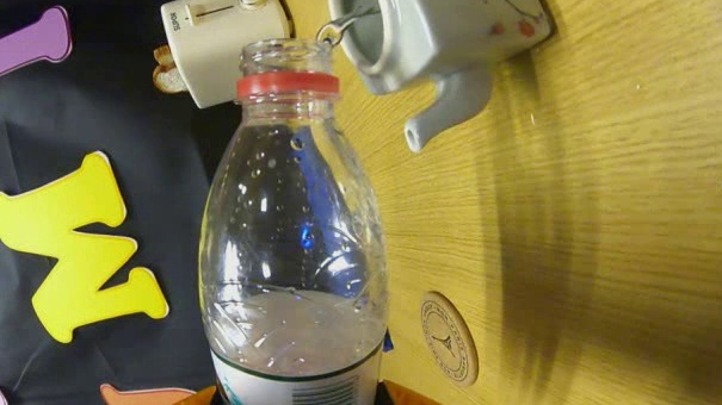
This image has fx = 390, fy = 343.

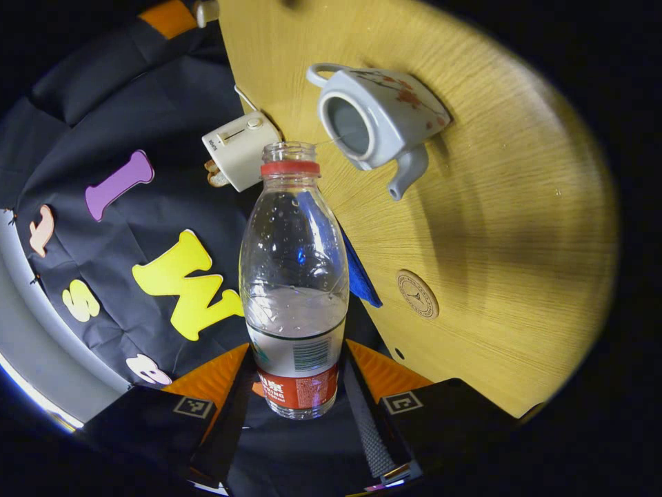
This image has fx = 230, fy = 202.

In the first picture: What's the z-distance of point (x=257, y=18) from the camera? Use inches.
Point (x=257, y=18) has a depth from the camera of 14.2 inches.
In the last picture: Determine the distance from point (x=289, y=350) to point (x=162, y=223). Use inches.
The straight-line distance between point (x=289, y=350) and point (x=162, y=223) is 23.6 inches.
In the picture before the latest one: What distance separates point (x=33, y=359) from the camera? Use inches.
Point (x=33, y=359) appears at a camera distance of 19.6 inches.
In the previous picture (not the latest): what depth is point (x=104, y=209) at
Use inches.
From the lens, point (x=104, y=209) is about 19.8 inches away.
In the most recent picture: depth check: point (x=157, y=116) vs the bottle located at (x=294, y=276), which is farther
Looking at point (x=157, y=116) and the bottle located at (x=294, y=276), the one further back is point (x=157, y=116).
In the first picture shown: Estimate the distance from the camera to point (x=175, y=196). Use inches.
Looking through the camera, point (x=175, y=196) is about 21.0 inches away.
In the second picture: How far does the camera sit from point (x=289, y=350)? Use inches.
The distance between the lens and point (x=289, y=350) is 3.8 inches.
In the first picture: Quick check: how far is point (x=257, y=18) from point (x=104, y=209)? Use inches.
Taking depth into account, point (x=257, y=18) and point (x=104, y=209) are 16.0 inches apart.
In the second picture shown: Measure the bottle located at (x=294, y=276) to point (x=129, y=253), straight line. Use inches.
The bottle located at (x=294, y=276) and point (x=129, y=253) are 27.3 inches apart.
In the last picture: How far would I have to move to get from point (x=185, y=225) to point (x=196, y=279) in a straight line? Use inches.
The distance from point (x=185, y=225) to point (x=196, y=279) is 6.8 inches.
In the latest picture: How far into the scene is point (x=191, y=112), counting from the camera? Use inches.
Point (x=191, y=112) sits 18.1 inches from the camera.
